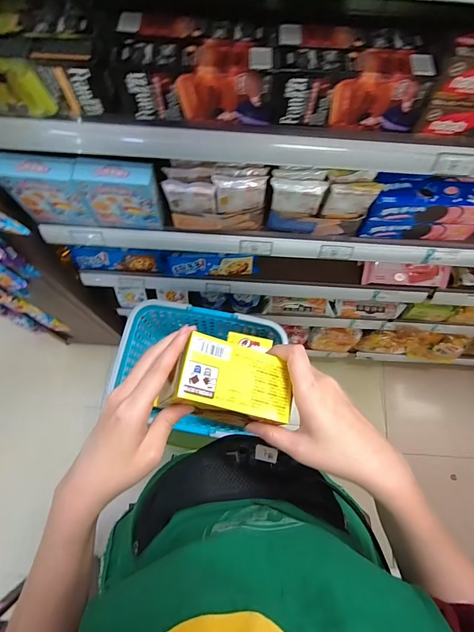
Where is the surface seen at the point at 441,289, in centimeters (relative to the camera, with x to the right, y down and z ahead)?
(51.3, -6.7, 88.8)

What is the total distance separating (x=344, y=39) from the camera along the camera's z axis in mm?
447

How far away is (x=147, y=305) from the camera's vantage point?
2.831ft

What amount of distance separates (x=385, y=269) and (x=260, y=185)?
0.446 meters

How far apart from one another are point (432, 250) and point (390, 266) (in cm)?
18.0

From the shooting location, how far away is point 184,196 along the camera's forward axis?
1.919 feet

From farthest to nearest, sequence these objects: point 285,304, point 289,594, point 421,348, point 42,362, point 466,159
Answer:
point 42,362, point 421,348, point 285,304, point 466,159, point 289,594

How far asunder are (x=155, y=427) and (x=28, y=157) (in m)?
0.490

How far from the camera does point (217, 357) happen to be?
0.314 metres

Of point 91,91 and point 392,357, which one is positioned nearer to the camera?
point 91,91

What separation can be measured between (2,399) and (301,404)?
146.2 cm

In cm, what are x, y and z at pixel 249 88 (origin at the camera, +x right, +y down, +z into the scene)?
(1.6, -28.8, 44.9)

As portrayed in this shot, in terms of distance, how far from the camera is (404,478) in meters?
0.298

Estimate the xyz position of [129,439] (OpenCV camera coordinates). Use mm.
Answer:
(-85, 98, 281)

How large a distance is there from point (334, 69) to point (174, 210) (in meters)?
0.310

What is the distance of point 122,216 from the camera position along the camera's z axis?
0.636m

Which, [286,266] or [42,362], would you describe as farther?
[42,362]

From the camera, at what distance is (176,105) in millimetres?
472

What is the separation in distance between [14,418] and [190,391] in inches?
55.80

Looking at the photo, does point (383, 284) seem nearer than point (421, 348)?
Yes

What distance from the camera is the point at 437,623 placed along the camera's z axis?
0.817 ft

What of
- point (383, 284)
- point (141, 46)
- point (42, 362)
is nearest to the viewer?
point (141, 46)

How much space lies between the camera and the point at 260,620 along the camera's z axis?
220 mm
